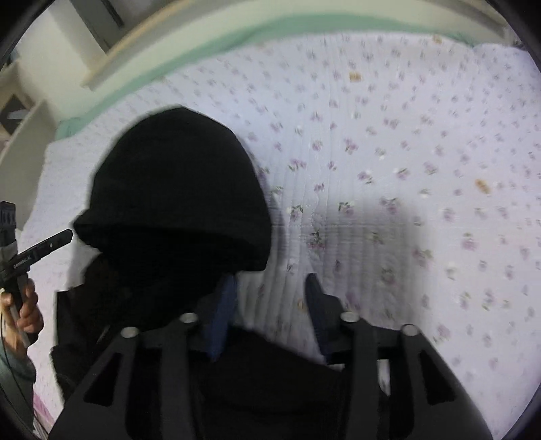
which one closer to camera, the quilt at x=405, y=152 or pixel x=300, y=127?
quilt at x=405, y=152
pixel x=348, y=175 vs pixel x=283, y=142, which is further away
pixel x=283, y=142
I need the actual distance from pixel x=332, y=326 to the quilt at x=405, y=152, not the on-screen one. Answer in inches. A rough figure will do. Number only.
7
